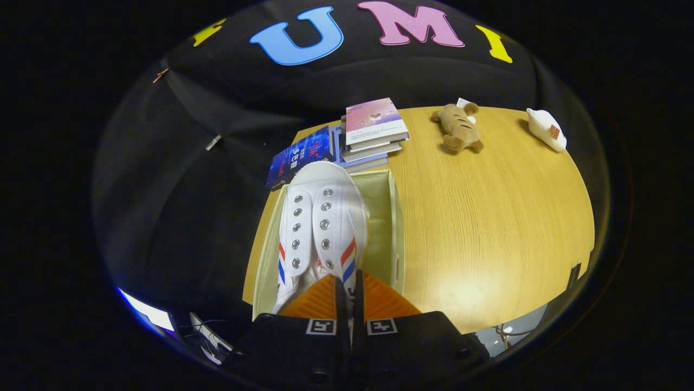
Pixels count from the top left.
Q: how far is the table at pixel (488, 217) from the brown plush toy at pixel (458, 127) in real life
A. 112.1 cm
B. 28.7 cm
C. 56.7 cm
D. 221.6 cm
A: B. 28.7 cm
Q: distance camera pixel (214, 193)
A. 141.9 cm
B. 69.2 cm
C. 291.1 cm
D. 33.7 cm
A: B. 69.2 cm
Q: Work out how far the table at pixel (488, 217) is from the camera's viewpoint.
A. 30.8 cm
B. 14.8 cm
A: A. 30.8 cm
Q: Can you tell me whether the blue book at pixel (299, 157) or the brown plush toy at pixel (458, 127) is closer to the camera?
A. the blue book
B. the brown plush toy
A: B. the brown plush toy
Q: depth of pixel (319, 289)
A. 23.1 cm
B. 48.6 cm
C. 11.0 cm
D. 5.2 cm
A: C. 11.0 cm
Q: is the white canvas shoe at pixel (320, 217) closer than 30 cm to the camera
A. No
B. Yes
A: B. Yes
